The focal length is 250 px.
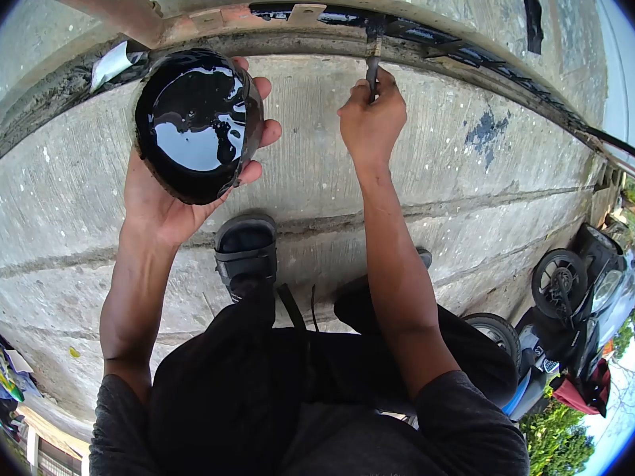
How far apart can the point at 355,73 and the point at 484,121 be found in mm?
336

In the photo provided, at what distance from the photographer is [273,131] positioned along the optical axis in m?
0.136

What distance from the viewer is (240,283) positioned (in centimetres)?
38.9

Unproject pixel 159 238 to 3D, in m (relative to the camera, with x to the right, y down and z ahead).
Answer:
(-0.124, 0.001, 0.163)

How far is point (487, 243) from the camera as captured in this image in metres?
0.722

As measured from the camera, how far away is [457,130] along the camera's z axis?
41.4 cm

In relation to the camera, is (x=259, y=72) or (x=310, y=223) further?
(x=310, y=223)

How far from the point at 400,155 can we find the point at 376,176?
0.214 metres

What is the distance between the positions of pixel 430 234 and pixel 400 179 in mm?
211

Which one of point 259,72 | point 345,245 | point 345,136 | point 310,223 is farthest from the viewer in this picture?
point 345,245

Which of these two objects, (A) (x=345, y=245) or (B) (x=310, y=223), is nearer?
(B) (x=310, y=223)

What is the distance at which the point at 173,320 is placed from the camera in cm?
53.7

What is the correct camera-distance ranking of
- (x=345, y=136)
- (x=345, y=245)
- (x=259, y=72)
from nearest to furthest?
(x=345, y=136)
(x=259, y=72)
(x=345, y=245)

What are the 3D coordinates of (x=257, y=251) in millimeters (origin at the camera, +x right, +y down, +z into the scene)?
(-103, 24, 412)

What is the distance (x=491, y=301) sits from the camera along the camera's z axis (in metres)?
1.076

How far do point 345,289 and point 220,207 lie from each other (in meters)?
0.360

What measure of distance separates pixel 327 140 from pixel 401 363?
1.130 feet

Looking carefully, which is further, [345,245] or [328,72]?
[345,245]

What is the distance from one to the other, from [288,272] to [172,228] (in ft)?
1.244

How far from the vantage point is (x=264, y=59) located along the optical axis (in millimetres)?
266

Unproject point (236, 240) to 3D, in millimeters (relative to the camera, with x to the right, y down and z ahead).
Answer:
(-138, 4, 399)

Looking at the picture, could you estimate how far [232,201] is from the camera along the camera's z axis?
39.2cm

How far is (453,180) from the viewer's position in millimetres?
498
